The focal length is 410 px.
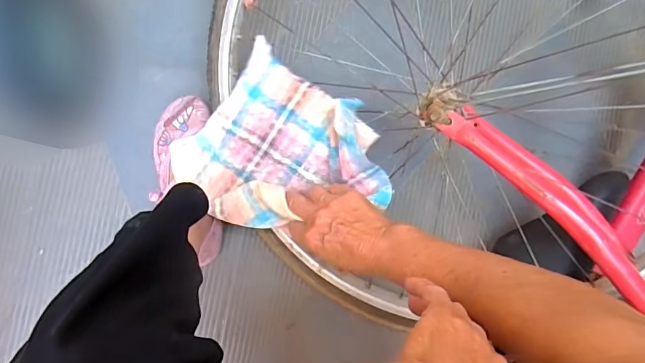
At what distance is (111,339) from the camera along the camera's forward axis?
220 millimetres

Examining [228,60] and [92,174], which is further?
[92,174]

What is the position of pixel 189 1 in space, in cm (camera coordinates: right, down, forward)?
(-20.6, -27.9, 64.2)

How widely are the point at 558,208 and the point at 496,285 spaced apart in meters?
0.15

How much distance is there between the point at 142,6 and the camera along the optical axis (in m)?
0.60

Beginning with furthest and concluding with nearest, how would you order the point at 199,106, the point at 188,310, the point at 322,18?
the point at 322,18 → the point at 199,106 → the point at 188,310

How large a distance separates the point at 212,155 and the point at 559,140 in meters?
0.55

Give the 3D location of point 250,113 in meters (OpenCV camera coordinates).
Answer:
(-0.087, -0.082, 0.496)

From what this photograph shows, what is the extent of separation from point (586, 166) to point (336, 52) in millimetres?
454

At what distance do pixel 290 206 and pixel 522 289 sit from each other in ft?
0.84

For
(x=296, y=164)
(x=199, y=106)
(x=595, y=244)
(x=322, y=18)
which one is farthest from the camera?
(x=322, y=18)

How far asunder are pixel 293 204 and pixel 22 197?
41.7 cm

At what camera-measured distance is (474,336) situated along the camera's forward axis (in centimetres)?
25.0

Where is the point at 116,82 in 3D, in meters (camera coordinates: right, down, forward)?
(-0.291, -0.140, 0.586)

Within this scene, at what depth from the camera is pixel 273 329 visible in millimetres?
627

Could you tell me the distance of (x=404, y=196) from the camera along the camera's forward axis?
65.9 centimetres

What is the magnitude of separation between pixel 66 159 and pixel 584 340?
640mm

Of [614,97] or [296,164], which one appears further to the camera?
[614,97]

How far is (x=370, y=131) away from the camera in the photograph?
475mm

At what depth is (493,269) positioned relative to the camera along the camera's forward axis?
0.31m

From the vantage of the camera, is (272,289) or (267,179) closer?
(267,179)

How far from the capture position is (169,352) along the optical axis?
0.23 metres

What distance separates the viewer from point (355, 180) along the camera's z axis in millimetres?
476
